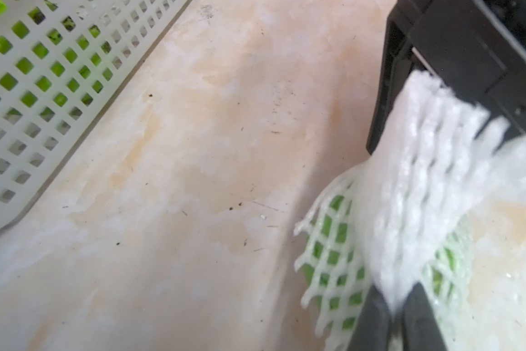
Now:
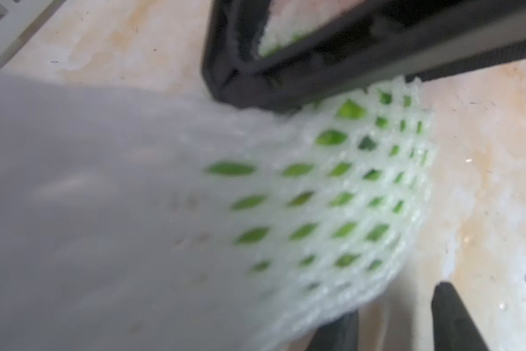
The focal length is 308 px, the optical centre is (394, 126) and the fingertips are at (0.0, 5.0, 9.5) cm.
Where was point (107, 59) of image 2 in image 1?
[107, 198]
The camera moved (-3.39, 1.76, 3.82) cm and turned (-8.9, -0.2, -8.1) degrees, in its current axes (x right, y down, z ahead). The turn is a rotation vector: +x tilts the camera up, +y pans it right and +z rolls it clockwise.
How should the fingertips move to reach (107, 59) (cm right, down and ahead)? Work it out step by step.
Match in image 1: (107, 198)
Lens distortion: small, but non-square pixels can throw off triangulation
Estimated depth ≈ 14.9 cm
Right of the camera ≈ -14.0 cm
Down from the camera ≈ -3.0 cm
From the fingertips = (right, down, depth) - fingertips = (-14.0, -3.0, 14.9) - (0.0, 5.0, 9.5) = (-14.0, -8.0, 5.4) cm
If I closed now, would that point be between the fingertips? no
